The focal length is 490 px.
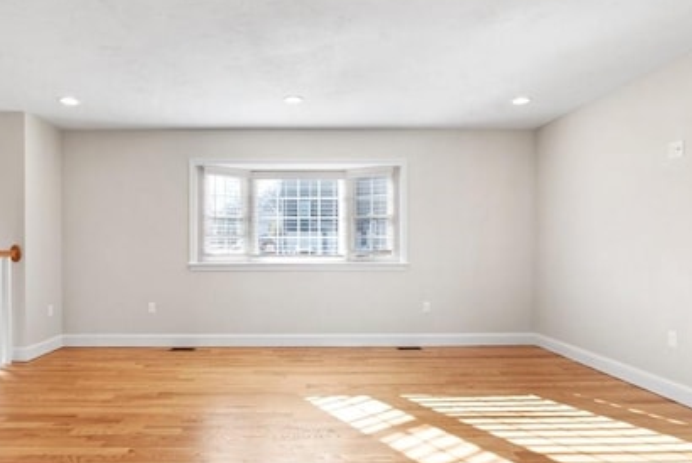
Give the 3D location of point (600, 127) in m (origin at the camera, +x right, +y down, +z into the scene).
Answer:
(2.18, -0.90, 4.54)

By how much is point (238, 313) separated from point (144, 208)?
1.54 meters

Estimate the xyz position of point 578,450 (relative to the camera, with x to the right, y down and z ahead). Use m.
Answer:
(1.17, 1.13, 2.61)

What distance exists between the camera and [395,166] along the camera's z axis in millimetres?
5512

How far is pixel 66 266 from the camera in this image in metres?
5.01

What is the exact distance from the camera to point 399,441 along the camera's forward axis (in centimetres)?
263

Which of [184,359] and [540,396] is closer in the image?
[540,396]

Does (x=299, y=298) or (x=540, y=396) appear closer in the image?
(x=540, y=396)

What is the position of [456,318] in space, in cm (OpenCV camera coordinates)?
(118, 96, 546)

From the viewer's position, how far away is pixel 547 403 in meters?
3.43

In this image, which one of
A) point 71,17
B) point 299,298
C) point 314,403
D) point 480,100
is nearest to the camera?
point 71,17

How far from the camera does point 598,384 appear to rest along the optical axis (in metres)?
3.96

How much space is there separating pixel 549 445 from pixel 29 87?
4.38 m

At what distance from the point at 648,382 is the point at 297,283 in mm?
3176

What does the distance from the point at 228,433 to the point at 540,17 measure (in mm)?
2916

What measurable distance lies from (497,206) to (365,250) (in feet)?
4.94

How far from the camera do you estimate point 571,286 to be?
16.1 feet

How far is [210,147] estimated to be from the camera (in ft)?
17.2

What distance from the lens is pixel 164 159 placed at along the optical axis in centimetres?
517

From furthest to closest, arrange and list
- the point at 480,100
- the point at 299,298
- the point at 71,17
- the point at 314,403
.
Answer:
the point at 299,298 → the point at 480,100 → the point at 314,403 → the point at 71,17

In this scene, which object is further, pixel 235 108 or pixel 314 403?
pixel 235 108

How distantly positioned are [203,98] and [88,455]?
291cm

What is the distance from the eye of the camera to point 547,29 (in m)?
3.06
